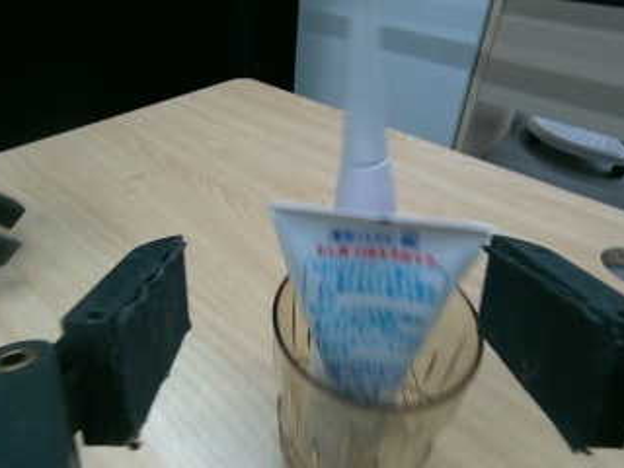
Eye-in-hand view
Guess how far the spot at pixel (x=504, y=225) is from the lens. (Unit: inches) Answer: About 14.9 in from the camera.
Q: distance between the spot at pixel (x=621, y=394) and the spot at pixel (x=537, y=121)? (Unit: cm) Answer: I'd say 194.8 cm.
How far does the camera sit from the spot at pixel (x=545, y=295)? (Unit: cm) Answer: 7.9 cm, roughly.
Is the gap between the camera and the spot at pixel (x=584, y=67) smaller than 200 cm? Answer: yes
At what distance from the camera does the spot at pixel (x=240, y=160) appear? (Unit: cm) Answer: Roughly 44.8 cm from the viewpoint.
